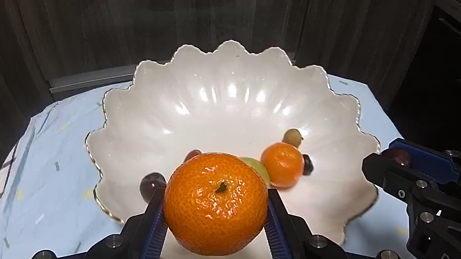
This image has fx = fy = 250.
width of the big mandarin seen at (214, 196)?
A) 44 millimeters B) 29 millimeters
A
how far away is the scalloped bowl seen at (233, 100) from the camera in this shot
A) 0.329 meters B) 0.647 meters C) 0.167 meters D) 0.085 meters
A
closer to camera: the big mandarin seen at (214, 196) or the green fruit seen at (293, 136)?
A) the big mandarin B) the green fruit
A
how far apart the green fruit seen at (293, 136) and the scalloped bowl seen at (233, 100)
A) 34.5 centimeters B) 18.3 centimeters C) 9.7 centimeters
C
